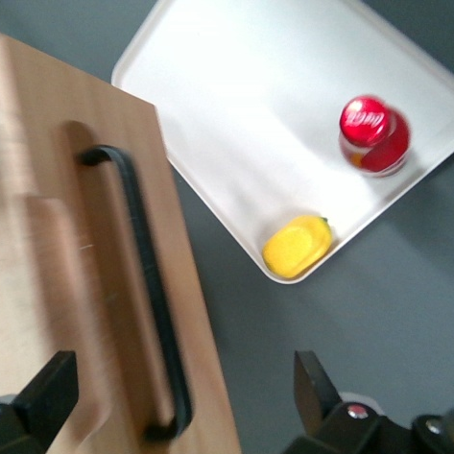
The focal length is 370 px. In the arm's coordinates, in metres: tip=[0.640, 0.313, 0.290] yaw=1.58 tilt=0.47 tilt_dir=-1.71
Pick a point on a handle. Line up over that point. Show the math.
Handle: pixel (99, 154)
Where the gripper would land: (310, 264)
Offset right in the image ≈ -0.055 m
Offset up in the image ≈ 0.092 m
Image right, in the arm's axes = (cos(yaw), sin(yaw)) = (cos(1.58), sin(1.58)) = (-0.009, 1.000)
Image up, in the arm's axes = (-sin(yaw), cos(yaw)) = (-1.000, -0.009)
Move = offset right × image right + offset up × image up = -0.055 × (-0.009, 1.000) + 0.092 × (-1.000, -0.009) = (-0.092, -0.056) m
New position = tip + move = (0.640, 0.313) + (-0.092, -0.056) = (0.548, 0.257) m
Distance to move = √((-0.092)² + (-0.056)²) = 0.108 m
Lined up to begin with (within 0.02 m)? 0.108 ≥ 0.02, so no
